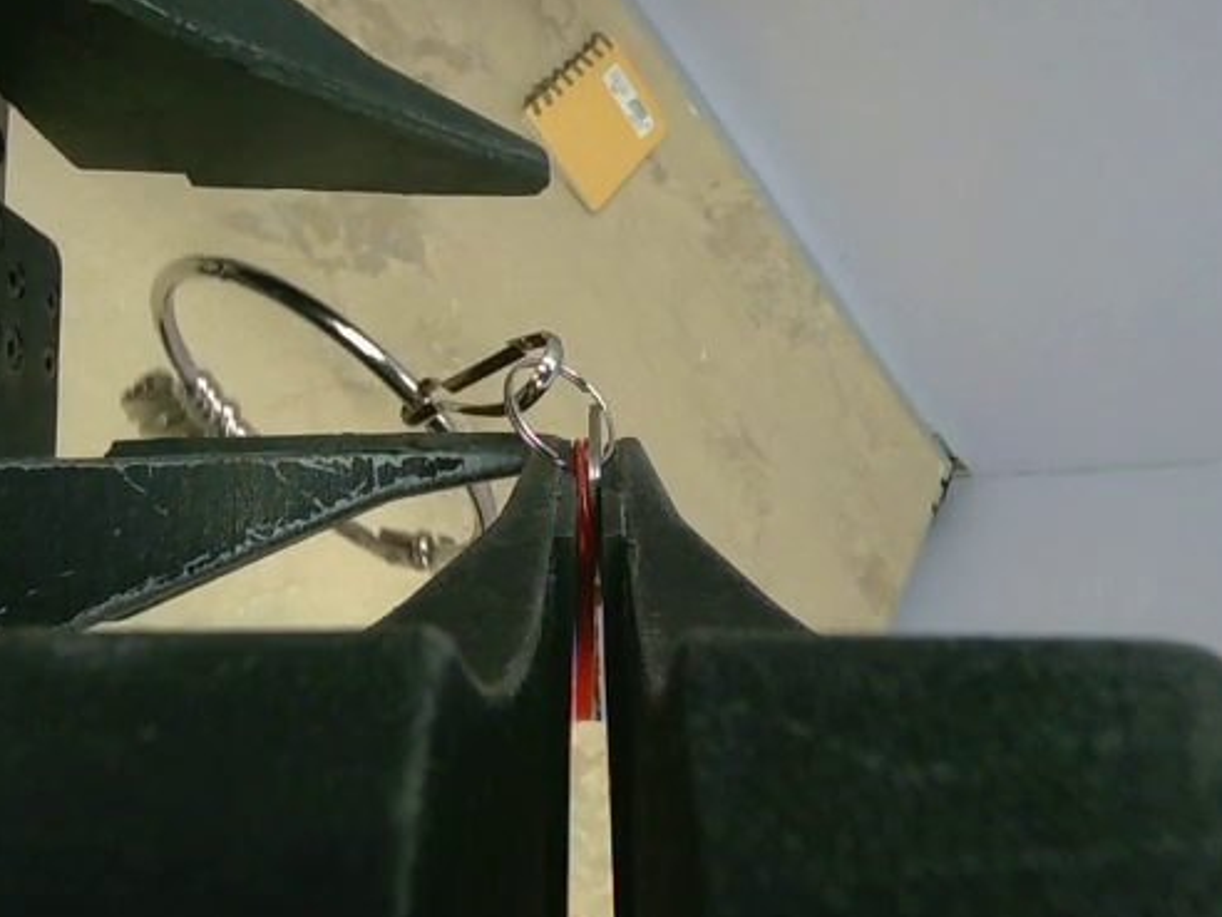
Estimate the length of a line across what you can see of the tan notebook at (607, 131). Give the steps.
Physical size ≈ 8.6 cm
Endpoints: (554, 70), (637, 166)
Size in pixels = sqrt((637 - 554)^2 + (166 - 70)^2) = 127 px
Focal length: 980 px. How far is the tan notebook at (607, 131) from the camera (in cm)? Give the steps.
Depth = focal length * physical size / size in pixels = 980 * 8.6 / 127 = 66.4 cm
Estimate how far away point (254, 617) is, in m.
0.469
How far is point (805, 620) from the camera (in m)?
0.732
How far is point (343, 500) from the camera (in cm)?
12.3
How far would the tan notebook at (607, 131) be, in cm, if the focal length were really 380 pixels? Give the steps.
Depth = focal length * physical size / size in pixels = 380 * 8.6 / 127 = 25.7 cm
